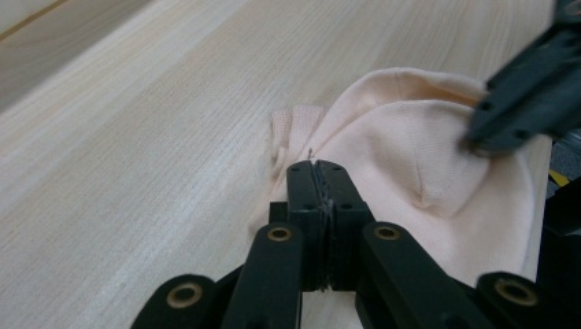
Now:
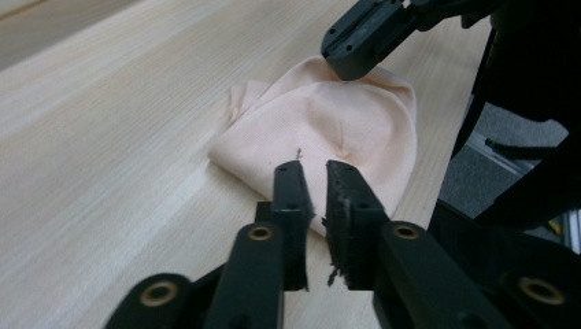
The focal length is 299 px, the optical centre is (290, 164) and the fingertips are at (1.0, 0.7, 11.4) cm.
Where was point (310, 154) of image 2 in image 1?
[379, 206]
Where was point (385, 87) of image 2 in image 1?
[465, 101]
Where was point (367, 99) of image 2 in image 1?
[450, 124]
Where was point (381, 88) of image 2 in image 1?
[461, 104]
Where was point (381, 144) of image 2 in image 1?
[476, 185]
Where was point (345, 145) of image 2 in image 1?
[427, 195]
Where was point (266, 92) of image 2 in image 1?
[319, 125]
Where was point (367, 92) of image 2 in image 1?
[448, 113]
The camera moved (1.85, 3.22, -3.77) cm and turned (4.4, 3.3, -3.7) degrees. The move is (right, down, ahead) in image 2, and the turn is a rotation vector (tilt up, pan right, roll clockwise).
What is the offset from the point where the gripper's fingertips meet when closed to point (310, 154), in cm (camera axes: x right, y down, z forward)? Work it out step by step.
Match in image 1: (379, 206)
Lens distortion: small
Corrected for the turn = (379, 206) rotated by (-4.4, -3.3, 3.7) degrees = (358, 234)
Disparity in y = 234 - 154 = 80 px
Pixels from centre = 234 - 164 = 70 px
Depth = (focal length × move down - pixels from centre × move ahead) / disparity = (299 × 3.22 - 70 × (-3.77)) / 80 = (962.78 - (-263.9)) / 80 = 1226.68 / 80 = 15.3 cm
Right of the camera = (x - centre x) × depth / focal length = (310 - 290) × 15.3 / 299 = 1.0 cm
Down from the camera = (y - centre y) × depth / focal length = (154 - 164) × 15.3 / 299 = -0.5 cm
Offset = (right, down, depth) - fingertips = (1.0, -0.5, 15.3) - (1.0, 0.7, 11.4) = (0.0, -1.2, 3.9) cm
Would the fingertips close on that exact spot? no
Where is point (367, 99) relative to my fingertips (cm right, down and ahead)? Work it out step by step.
Match in image 1: (450, 124)
Lens distortion: small
Corrected for the turn = (450, 124) rotated by (-4.4, -3.3, 3.7) degrees = (429, 157)
Disparity in x = 429 - 367 = 62 px
Pixels from centre = 429 - 290 = 139 px
Depth = (focal length × move right - pixels from centre × move ahead) / disparity = (299 × 1.85 - 139 × (-3.77)) / 62 = (553.15 - (-524.03)) / 62 = 1077.18 / 62 = 17.4 cm
Right of the camera = (x - centre x) × depth / focal length = (367 - 290) × 17.4 / 299 = 4.5 cm
Down from the camera = (y - centre y) × depth / focal length = (99 - 164) × 17.4 / 299 = -3.8 cm
Offset = (right, down, depth) - fingertips = (4.5, -3.8, 17.4) - (1.0, 0.7, 11.4) = (3.5, -4.5, 6.0) cm
Would the fingertips close on that exact spot? no
